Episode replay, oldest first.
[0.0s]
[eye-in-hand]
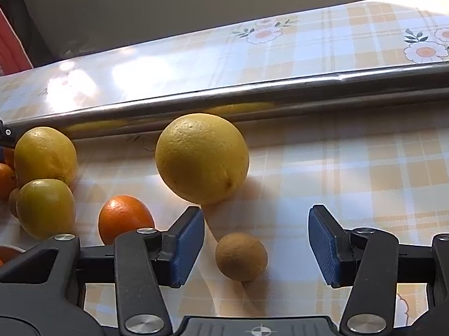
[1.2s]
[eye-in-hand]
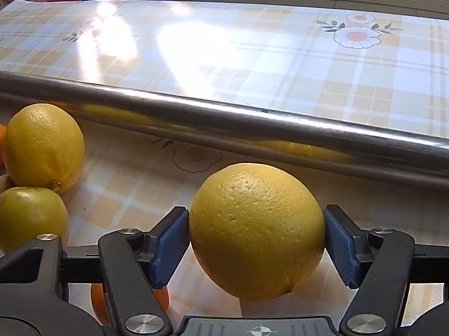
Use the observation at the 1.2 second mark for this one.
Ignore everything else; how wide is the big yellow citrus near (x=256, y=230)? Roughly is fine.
2 inches

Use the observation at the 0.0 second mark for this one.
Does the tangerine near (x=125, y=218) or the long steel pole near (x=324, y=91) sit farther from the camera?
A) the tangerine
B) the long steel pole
B) the long steel pole

